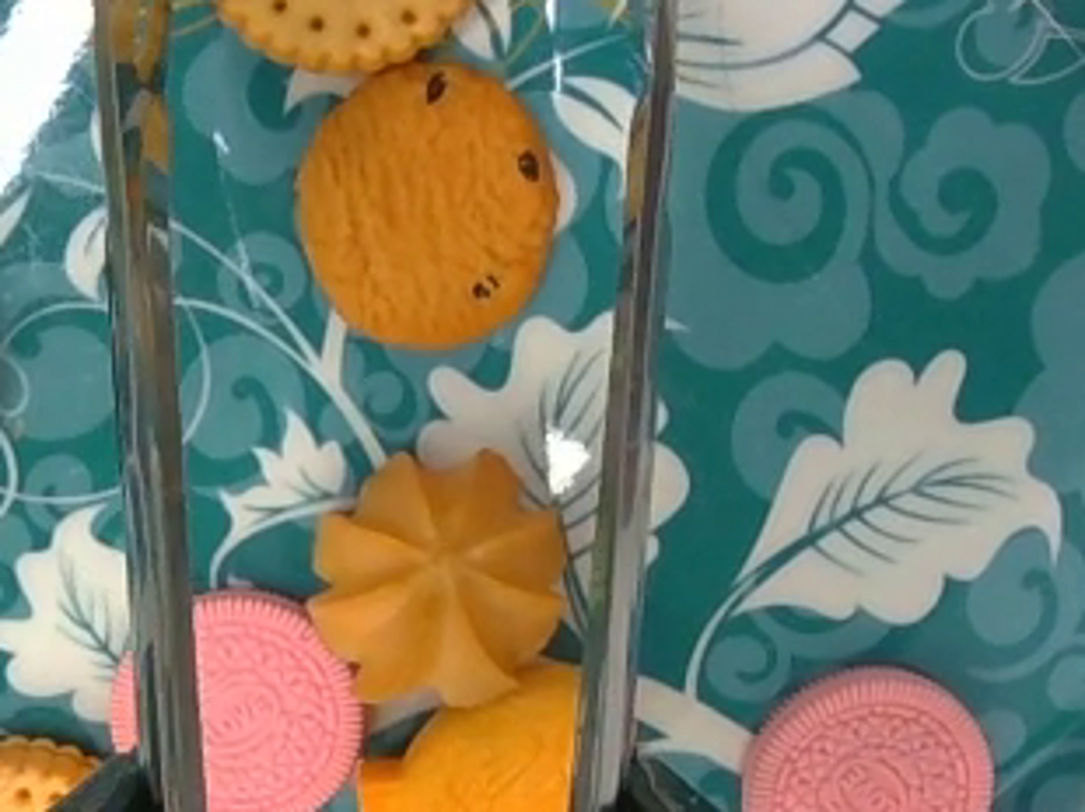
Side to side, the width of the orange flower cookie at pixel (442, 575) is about 3.9 cm.
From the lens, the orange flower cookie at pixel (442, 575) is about 21.6 cm away.
